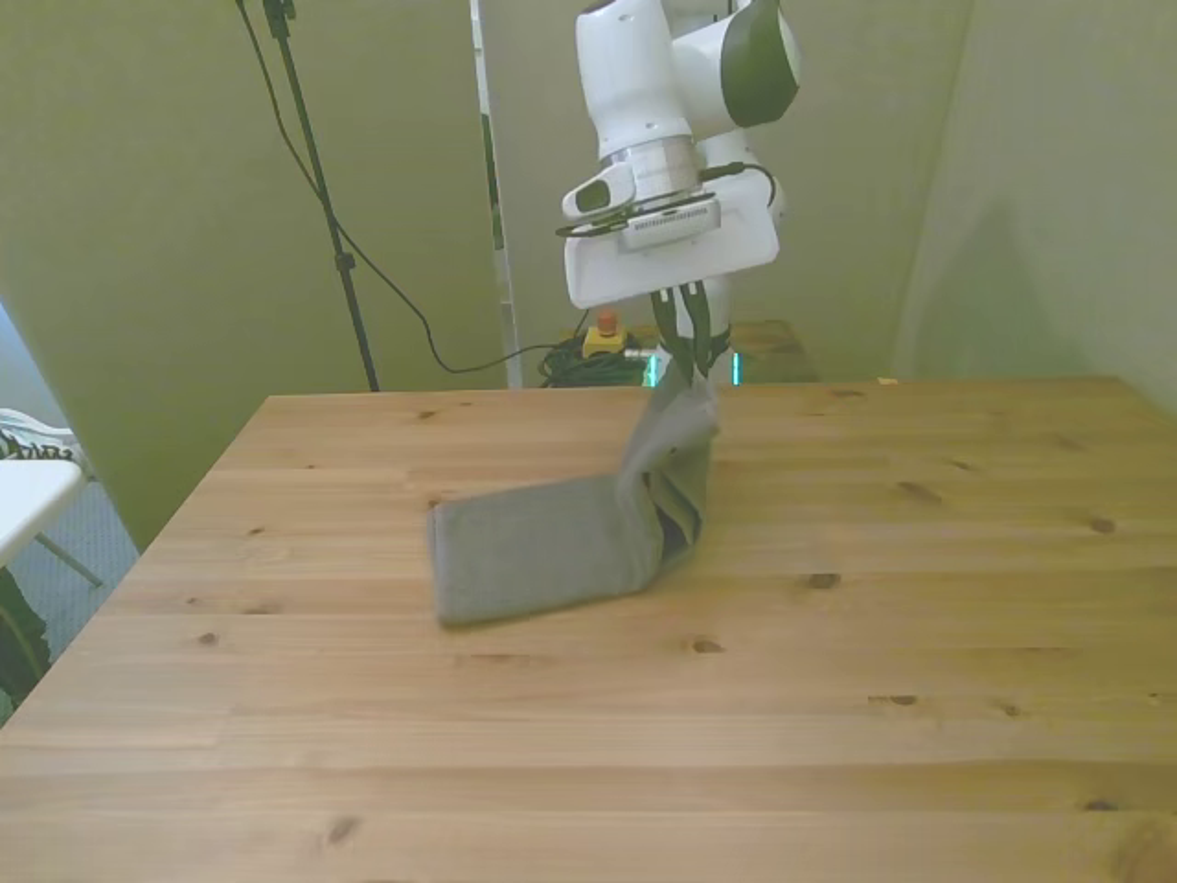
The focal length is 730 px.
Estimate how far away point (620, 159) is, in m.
0.632
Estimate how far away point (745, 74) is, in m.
0.645
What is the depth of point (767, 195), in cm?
67.2
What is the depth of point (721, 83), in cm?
65.7
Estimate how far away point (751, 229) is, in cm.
66.5
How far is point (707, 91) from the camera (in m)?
0.664
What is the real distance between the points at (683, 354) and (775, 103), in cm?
24.1
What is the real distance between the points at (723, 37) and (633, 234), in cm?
19.1
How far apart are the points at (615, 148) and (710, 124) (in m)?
0.117
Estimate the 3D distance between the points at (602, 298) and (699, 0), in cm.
38.2
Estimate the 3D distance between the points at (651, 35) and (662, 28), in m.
0.017
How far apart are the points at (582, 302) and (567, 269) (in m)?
0.033
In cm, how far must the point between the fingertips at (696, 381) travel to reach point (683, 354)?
3.4
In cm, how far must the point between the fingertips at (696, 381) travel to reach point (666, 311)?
7.7
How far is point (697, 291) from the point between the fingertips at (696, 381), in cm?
8.8
